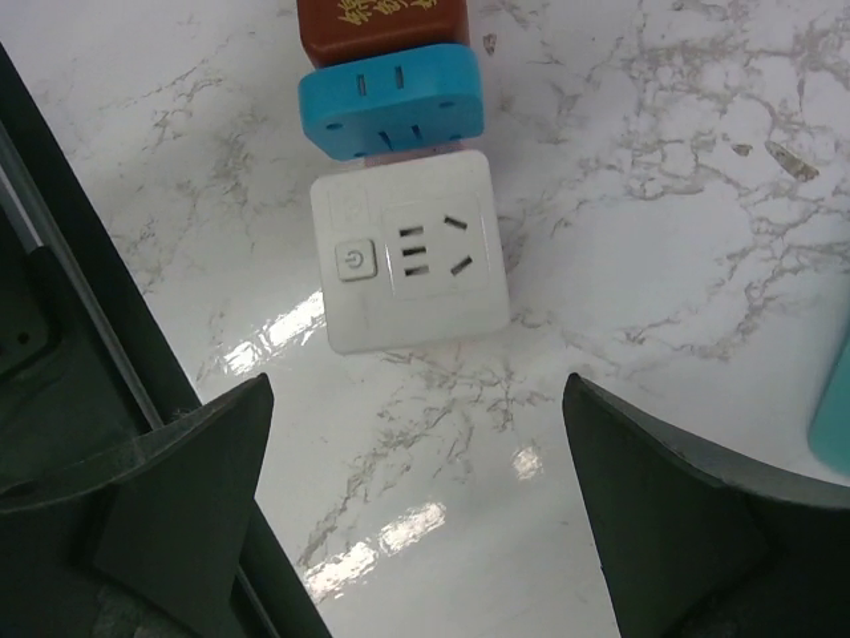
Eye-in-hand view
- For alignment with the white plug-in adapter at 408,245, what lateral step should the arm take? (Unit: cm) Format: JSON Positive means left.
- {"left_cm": 0.2}
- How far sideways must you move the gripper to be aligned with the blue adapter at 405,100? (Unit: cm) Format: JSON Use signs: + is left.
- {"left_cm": 0.3}
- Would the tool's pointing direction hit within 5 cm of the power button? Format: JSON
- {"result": true}
